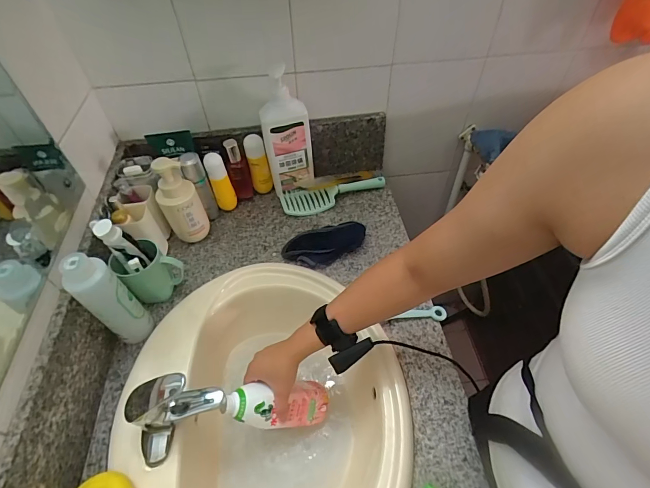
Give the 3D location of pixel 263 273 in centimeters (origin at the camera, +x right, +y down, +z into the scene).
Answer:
(-12.4, 5.9, 73.0)

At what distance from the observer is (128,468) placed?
1.662ft

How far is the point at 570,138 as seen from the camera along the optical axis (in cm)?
24.3

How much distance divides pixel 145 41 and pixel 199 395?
61.5cm

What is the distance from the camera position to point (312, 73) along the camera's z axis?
74.3 centimetres

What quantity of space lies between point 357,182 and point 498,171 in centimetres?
55.6

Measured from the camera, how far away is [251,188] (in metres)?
0.85

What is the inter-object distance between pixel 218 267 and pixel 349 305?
0.36m

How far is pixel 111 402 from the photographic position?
0.59 meters

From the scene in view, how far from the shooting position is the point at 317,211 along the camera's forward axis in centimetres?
83.9

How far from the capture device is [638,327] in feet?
0.73

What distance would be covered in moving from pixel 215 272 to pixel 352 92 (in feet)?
1.58

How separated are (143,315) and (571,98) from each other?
2.197 feet

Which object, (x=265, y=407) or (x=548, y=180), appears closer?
(x=548, y=180)

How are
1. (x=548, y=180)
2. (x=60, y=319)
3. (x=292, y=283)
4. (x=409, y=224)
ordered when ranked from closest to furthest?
(x=548, y=180), (x=60, y=319), (x=292, y=283), (x=409, y=224)

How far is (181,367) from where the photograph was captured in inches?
25.71

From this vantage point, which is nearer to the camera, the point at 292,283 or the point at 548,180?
the point at 548,180

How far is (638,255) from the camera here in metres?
0.22

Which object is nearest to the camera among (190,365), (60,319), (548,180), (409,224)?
(548,180)

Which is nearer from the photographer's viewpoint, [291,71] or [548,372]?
[548,372]

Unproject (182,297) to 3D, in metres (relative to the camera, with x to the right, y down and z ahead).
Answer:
(-0.280, 0.105, 0.713)

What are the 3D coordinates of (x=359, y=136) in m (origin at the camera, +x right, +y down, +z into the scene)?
(0.079, -0.250, 0.840)

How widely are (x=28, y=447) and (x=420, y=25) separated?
0.91 metres
